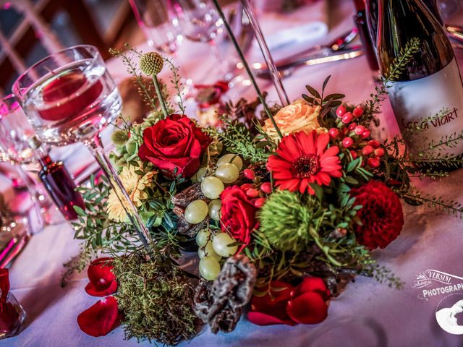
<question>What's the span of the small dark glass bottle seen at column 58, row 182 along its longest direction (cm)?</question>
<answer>Approximately 11 centimetres.</answer>
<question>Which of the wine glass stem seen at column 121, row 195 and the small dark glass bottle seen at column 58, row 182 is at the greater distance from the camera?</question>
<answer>The farther one is the small dark glass bottle.</answer>
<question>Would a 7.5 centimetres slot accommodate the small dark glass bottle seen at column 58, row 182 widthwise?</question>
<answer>Yes.</answer>
